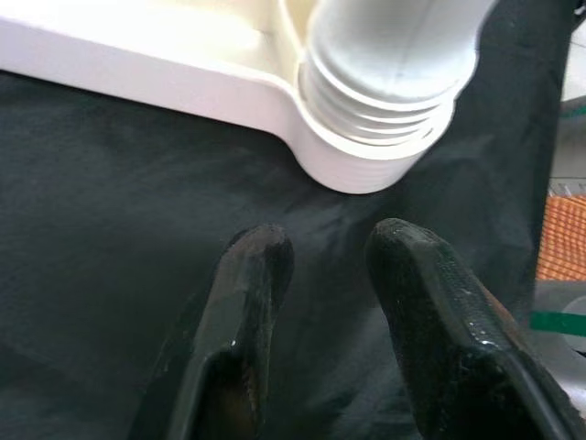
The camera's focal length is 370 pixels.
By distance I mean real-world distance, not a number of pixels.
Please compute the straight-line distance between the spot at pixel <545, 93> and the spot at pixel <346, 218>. 18.5 centimetres.
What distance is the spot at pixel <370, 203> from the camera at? 21.5 centimetres.
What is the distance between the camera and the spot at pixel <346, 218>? 21.1 centimetres.
